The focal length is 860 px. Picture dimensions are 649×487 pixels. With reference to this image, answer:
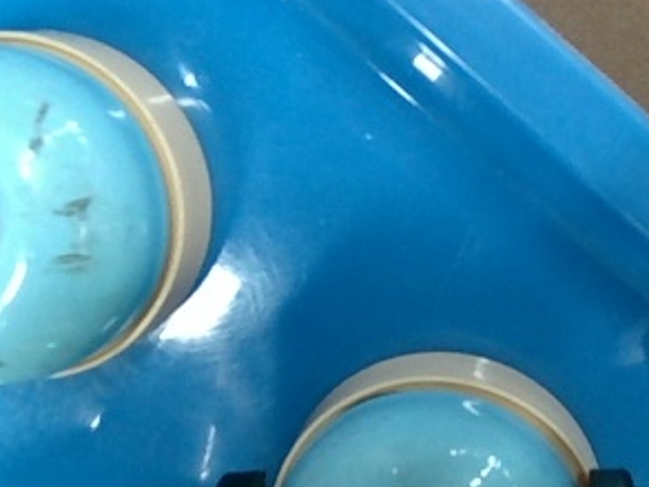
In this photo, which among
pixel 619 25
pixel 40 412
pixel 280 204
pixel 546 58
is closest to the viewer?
pixel 546 58

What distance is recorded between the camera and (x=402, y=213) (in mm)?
167

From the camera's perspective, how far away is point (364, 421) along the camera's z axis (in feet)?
0.491

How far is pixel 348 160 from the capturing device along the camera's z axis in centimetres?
16.7

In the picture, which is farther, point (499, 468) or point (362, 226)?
point (362, 226)

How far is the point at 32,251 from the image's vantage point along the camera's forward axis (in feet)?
0.460

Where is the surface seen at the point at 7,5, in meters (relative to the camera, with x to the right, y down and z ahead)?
(-0.060, -0.046, 0.174)

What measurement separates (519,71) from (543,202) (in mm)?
37

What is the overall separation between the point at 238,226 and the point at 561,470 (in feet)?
0.254

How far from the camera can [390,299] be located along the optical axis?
0.171 m

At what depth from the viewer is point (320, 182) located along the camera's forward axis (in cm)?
17.0

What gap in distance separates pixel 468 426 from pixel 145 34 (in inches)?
3.75

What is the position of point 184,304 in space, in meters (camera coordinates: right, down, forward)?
(-0.027, 0.012, 0.181)

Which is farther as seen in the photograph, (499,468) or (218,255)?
(218,255)

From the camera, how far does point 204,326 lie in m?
0.181

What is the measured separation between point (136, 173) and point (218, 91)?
2.9 cm

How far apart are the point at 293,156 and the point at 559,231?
53 millimetres

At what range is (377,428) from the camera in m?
0.147

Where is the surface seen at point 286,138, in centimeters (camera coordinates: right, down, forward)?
(-0.7, -2.0, 16.9)

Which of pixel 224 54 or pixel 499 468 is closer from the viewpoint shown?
pixel 499 468

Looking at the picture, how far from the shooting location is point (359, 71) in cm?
16.3

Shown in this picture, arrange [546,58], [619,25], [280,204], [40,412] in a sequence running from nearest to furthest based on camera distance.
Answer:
1. [546,58]
2. [619,25]
3. [280,204]
4. [40,412]

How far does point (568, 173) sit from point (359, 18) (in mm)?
45
